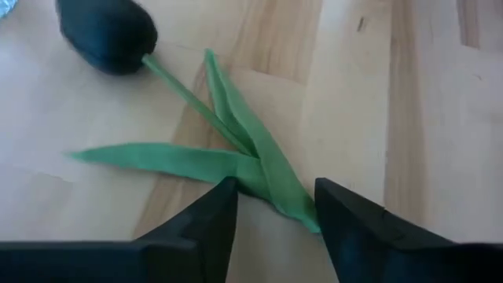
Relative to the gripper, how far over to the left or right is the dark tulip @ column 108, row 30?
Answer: That's 2.5in to the left.
